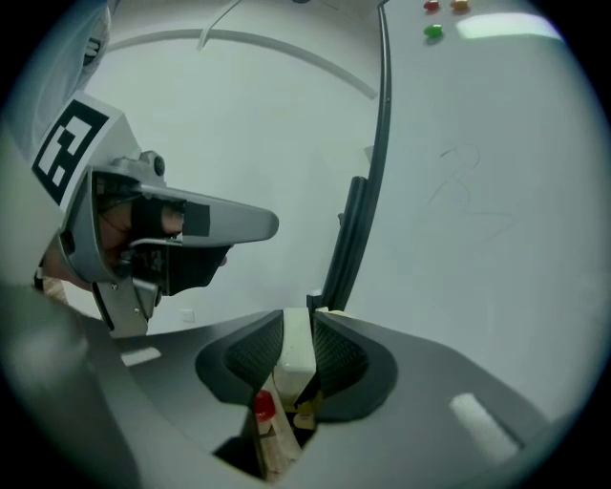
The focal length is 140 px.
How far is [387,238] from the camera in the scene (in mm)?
132

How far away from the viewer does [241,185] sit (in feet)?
2.06

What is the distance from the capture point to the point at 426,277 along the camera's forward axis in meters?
0.09

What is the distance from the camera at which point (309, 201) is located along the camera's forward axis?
2.505ft

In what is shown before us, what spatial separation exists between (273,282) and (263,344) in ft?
2.44

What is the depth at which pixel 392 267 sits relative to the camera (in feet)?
0.40

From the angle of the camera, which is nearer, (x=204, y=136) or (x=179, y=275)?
(x=179, y=275)

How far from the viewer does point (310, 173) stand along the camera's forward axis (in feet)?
2.40

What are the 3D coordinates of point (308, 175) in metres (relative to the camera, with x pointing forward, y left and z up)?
(0.731, -0.018, 0.363)

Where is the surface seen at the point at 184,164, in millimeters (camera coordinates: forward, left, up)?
(508, 566, 367)

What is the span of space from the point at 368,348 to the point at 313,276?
0.84 m

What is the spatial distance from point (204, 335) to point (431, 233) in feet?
0.55

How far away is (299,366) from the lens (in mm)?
84

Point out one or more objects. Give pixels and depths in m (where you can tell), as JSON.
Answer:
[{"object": "red marker cap", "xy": [263, 406]}, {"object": "eraser", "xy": [296, 349], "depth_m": 0.095}]

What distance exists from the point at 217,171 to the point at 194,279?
667mm

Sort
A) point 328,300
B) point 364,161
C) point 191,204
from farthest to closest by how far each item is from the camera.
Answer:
point 364,161 > point 328,300 > point 191,204

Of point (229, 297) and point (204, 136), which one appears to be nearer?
point (204, 136)

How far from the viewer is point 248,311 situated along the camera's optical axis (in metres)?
0.77
